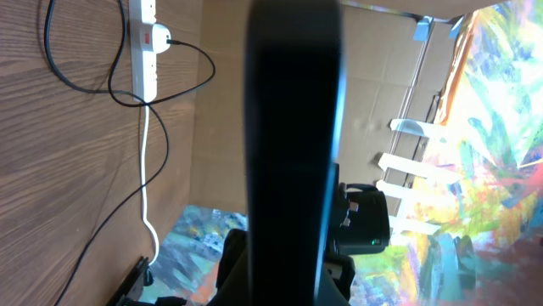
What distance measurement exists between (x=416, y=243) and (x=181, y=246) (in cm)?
101.3

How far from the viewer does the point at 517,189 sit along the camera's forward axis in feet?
3.52

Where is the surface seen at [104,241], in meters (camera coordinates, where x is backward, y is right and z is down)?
(-0.527, -0.323, 0.170)

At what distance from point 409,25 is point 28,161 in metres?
1.03

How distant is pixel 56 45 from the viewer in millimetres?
342

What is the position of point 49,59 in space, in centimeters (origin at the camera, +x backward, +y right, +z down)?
(-33.3, -27.2, -11.5)

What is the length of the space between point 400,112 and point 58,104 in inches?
38.32

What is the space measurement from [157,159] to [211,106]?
349 millimetres

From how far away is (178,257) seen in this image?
1.22m

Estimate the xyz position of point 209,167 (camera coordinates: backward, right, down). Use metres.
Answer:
(-1.078, -0.246, 0.053)

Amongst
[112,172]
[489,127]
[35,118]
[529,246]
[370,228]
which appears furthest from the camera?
[529,246]

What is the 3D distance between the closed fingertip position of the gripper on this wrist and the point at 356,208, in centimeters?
19.1

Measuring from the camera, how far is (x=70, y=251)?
0.43m

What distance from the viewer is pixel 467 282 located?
4.016 ft

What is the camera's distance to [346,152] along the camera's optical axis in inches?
40.99

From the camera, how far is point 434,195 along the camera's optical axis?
42.98 inches

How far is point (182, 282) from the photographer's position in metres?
1.26

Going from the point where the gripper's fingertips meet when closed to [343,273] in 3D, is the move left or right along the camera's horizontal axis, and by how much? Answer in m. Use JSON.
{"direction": "right", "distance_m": 0.055}

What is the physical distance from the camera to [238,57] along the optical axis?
0.95 meters

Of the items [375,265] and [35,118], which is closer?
[35,118]

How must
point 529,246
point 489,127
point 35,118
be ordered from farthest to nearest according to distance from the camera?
1. point 529,246
2. point 489,127
3. point 35,118

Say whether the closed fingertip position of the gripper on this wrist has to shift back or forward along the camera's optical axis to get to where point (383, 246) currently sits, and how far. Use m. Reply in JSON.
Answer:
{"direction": "forward", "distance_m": 0.167}

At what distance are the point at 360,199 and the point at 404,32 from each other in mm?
849

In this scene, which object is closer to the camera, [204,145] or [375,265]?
[204,145]

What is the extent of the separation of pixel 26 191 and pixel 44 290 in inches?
6.31

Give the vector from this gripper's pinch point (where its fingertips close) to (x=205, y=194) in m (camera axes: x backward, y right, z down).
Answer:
(-1.022, -0.268, 0.131)

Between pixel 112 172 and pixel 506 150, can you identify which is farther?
pixel 506 150
